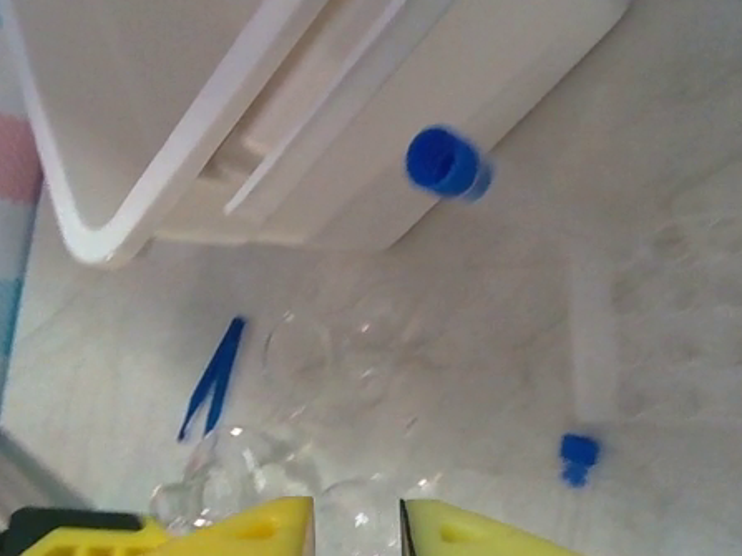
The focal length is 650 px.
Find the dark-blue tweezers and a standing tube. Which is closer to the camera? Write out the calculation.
Dark-blue tweezers: at (211, 377), depth ≈ 45.5 cm
Standing tube: at (447, 163), depth ≈ 15.2 cm
Depths: 15.2 < 45.5
Answer: standing tube
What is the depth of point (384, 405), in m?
0.359
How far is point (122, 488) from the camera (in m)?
0.521
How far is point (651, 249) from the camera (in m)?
0.273
